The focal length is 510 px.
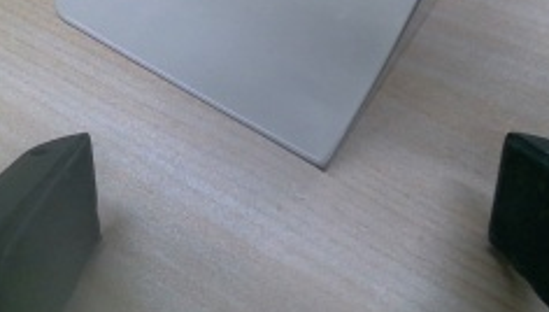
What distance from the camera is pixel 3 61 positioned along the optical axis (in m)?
0.121

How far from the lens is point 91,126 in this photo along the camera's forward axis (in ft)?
0.373

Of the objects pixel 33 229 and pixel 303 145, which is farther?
pixel 303 145

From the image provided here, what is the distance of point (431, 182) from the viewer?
0.111 metres

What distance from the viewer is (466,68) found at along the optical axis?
4.89 inches

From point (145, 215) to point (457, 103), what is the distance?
75 millimetres

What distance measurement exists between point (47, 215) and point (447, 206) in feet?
0.259

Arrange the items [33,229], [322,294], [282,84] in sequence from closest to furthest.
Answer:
[33,229]
[322,294]
[282,84]

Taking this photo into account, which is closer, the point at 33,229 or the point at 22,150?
the point at 33,229

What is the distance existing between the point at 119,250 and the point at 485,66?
0.312ft

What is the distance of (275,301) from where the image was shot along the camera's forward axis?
0.324ft

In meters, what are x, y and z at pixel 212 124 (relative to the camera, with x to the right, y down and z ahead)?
(-0.014, -0.007, 0.115)

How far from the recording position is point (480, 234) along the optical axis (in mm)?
106

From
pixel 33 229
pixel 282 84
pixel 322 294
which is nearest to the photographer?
pixel 33 229

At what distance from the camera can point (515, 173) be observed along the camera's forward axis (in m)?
0.087

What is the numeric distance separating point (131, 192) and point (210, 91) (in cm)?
3.0

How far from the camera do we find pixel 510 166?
8.8 centimetres

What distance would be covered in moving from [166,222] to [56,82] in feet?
0.150

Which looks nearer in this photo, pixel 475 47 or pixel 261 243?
pixel 261 243

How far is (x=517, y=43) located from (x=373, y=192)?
5.7 centimetres

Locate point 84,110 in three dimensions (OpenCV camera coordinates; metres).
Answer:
(-0.044, -0.011, 0.116)

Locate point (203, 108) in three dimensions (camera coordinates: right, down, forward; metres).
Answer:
(-0.017, -0.011, 0.117)

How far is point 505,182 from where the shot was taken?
0.089 meters
